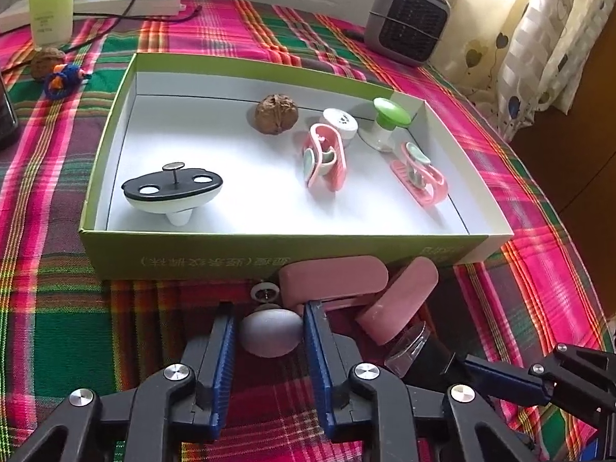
Depth-wise, of the green box and the small grey heater, the nearer is the green box.
Depth-wise, of the power strip and the blue-orange toy, the nearer is the blue-orange toy.
Depth-wise, of the black-and-white dish and the walnut, the nearer is the black-and-white dish.
The true width of the walnut is 0.03m.
